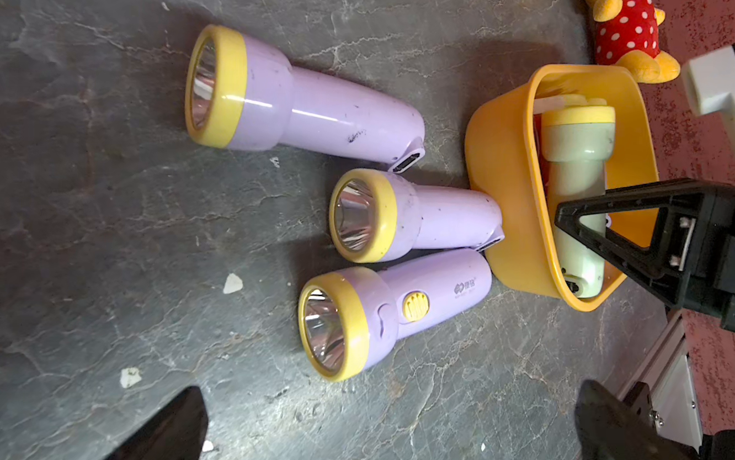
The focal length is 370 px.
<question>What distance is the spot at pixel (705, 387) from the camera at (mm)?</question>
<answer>The depth is 585 millimetres.</answer>
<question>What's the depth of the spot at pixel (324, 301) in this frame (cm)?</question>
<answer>It's 17.8 centimetres away.</answer>
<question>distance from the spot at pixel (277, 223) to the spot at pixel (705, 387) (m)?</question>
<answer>Somewhere around 0.744 metres.</answer>
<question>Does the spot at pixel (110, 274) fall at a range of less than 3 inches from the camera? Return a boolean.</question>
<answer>False</answer>
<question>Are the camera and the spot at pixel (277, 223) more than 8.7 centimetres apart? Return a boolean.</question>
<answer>True</answer>
